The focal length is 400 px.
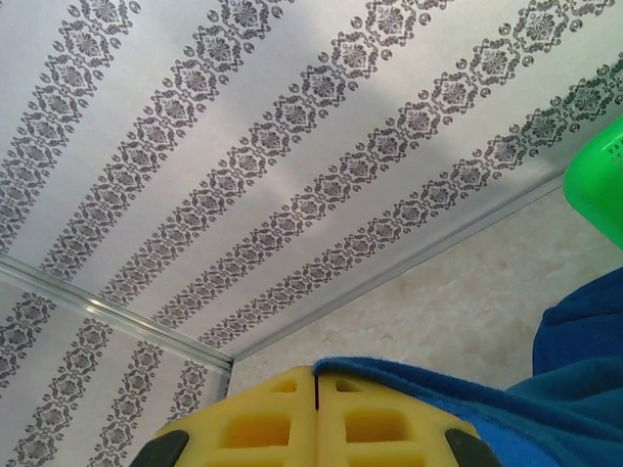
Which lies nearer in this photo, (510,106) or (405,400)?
(405,400)

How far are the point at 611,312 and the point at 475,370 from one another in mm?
177

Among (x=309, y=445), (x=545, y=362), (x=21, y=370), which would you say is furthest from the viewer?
(x=21, y=370)

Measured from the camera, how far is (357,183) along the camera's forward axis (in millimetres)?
668

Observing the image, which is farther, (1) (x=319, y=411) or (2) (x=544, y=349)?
(2) (x=544, y=349)

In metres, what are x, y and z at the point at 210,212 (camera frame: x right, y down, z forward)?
(-0.185, -0.039, 0.736)

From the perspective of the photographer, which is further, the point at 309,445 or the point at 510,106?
the point at 510,106

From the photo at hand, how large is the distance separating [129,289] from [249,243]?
13.44 inches

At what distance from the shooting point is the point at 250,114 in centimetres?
59.2

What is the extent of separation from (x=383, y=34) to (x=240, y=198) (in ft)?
1.158

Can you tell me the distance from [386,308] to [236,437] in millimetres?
682

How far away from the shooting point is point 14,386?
2.539 feet

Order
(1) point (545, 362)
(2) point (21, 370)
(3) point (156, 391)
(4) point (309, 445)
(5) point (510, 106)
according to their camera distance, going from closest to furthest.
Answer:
(4) point (309, 445) < (1) point (545, 362) < (5) point (510, 106) < (2) point (21, 370) < (3) point (156, 391)

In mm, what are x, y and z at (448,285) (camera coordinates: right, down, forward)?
(220, 84, 646)

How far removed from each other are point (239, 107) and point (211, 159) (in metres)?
0.111

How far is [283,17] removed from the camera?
495 millimetres

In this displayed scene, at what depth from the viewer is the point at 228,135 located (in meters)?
0.620

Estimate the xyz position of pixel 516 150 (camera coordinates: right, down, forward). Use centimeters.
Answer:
(30.6, -12.4, 60.0)

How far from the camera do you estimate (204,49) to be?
20.84 inches

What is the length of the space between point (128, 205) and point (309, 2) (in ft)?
1.565

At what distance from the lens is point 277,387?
0.079 metres

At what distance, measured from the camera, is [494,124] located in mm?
574

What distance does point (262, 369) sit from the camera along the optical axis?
937mm
